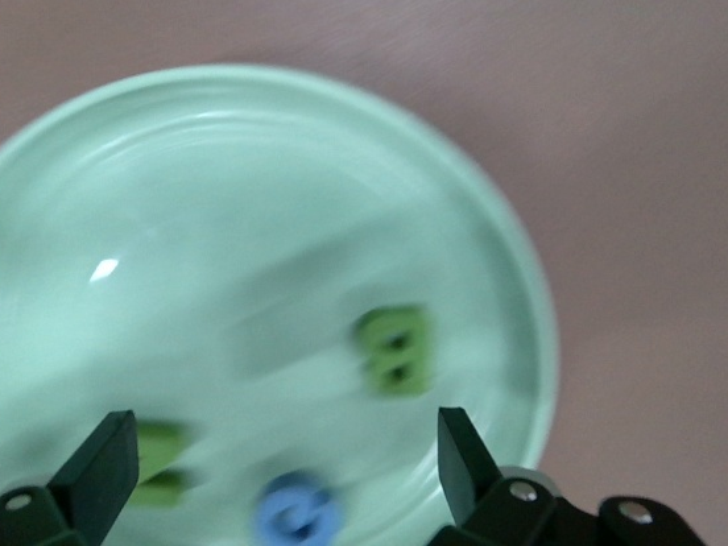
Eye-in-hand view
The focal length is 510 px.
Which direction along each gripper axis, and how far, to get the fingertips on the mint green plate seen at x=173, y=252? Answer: 3.8cm left, then 5.2cm up, then 1.3cm forward
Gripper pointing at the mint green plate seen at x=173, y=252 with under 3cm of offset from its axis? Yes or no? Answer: No
